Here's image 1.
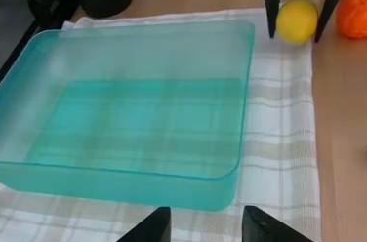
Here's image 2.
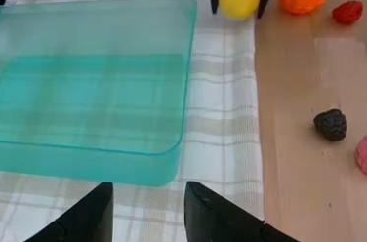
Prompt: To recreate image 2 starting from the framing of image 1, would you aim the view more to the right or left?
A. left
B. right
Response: B

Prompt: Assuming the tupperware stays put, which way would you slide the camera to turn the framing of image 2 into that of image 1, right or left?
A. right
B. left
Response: B

